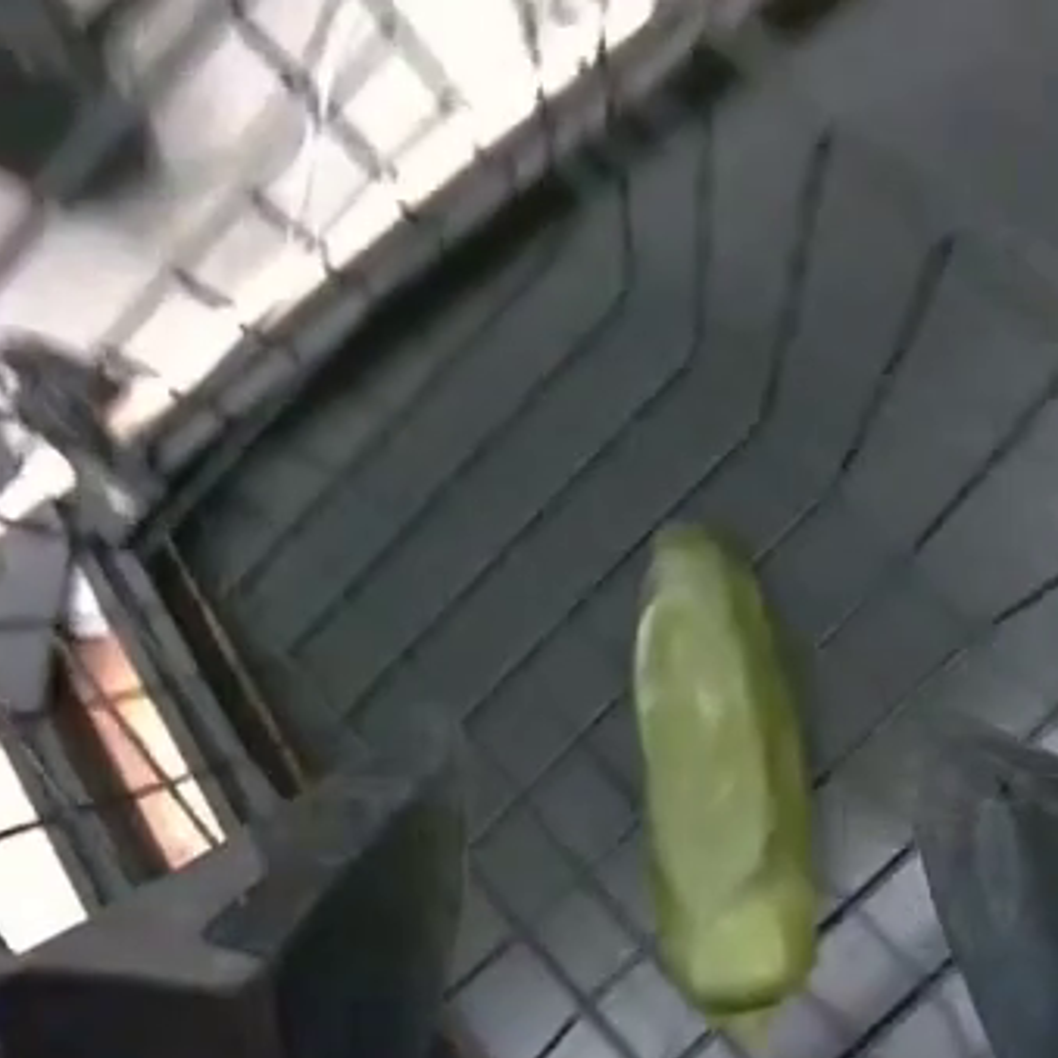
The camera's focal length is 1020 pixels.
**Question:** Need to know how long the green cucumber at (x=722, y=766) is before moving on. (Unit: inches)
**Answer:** 5.5 inches

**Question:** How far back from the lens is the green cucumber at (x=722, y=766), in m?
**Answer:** 0.250 meters

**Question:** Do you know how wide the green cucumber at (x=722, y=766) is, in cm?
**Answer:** 4.2 centimeters

